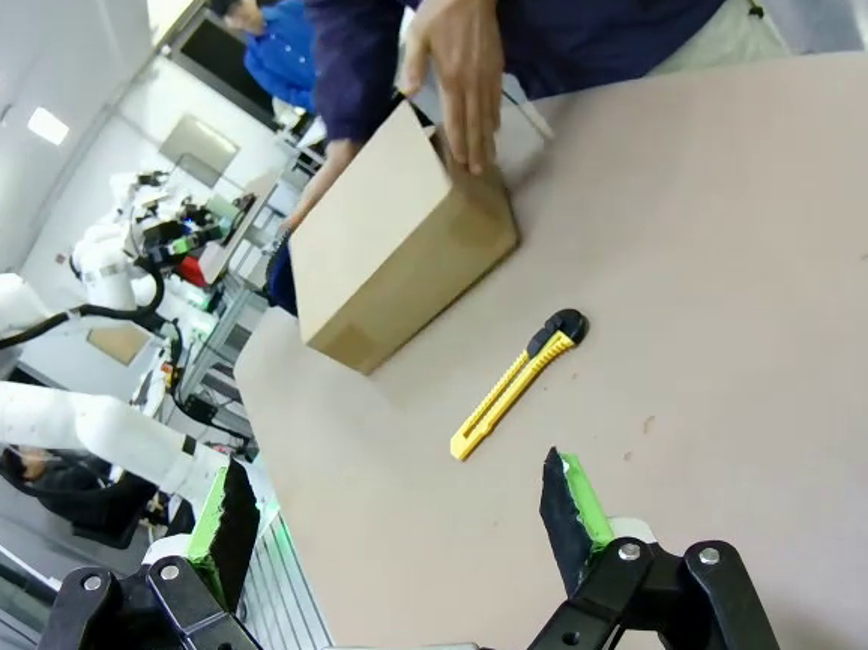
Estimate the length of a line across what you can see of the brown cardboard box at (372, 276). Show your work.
True span ≈ 23.8 cm
Opposite edges: (315, 347), (462, 168)
Span in pixels = √((462 - 315)² + (347 - 168)²) = 232 px
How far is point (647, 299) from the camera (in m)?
0.345
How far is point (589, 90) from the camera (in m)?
0.551
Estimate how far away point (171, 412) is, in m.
2.458
